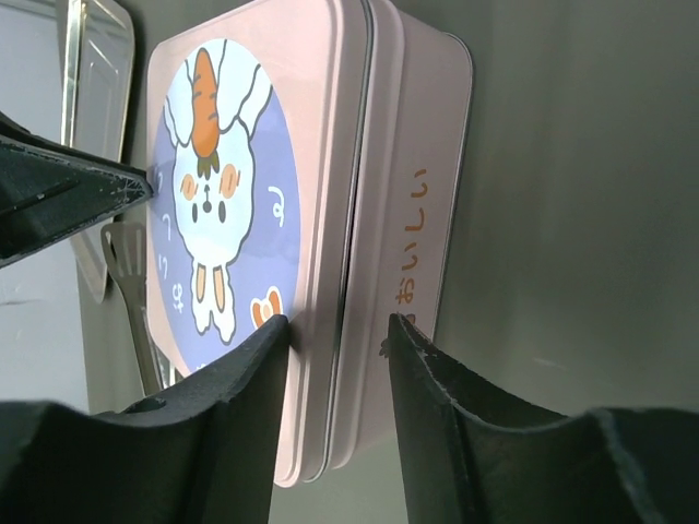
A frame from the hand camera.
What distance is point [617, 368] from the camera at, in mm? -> Approximately 136 millimetres
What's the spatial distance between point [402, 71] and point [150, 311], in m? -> Approximately 0.215 metres
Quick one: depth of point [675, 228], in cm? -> Approximately 12.2 centimetres
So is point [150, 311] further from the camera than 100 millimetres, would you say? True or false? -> True
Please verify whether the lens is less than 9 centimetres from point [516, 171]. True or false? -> False
